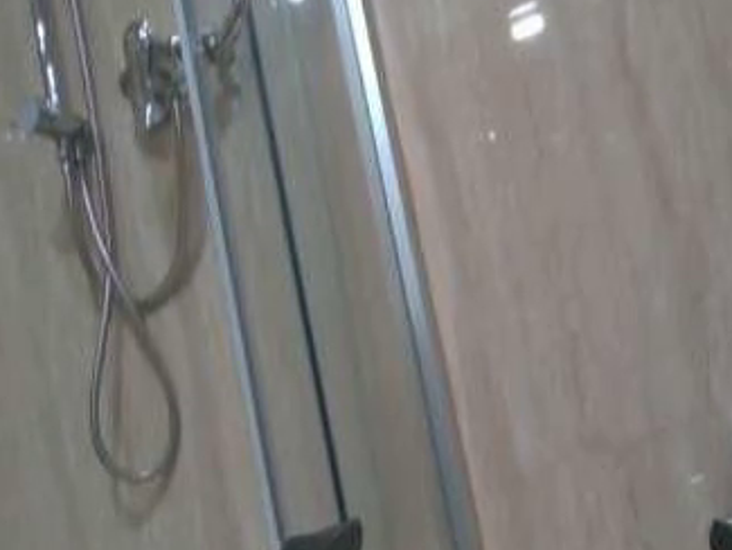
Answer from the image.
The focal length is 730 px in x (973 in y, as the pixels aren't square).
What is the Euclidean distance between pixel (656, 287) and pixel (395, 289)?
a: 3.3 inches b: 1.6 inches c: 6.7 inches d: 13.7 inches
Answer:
d
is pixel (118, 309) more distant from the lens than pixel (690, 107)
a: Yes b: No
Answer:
a
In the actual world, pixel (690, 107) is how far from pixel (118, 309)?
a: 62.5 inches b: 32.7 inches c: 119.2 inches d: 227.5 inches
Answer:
b
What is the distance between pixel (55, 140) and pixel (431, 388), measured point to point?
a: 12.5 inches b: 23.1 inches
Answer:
b
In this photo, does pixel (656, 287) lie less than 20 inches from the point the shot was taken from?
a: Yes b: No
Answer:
b
